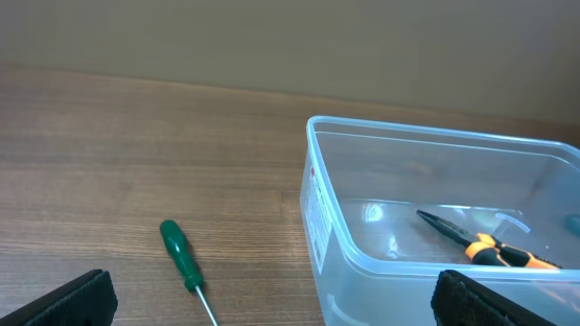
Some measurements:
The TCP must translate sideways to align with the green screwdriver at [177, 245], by 8.4 centimetres to the left.
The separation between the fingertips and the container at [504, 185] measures 41.1 centimetres.
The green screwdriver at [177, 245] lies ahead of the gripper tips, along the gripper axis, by 15.6 centimetres.
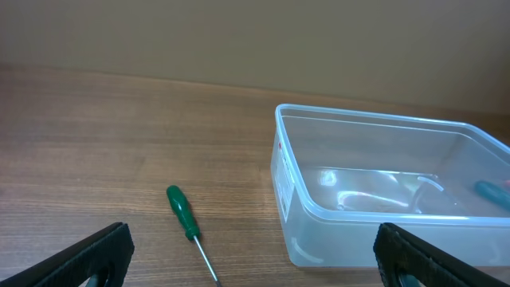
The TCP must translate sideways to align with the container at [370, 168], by 17.9 centimetres to the right.
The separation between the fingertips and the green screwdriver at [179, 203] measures 21.2 centimetres.
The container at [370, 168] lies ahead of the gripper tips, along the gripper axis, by 27.5 centimetres.
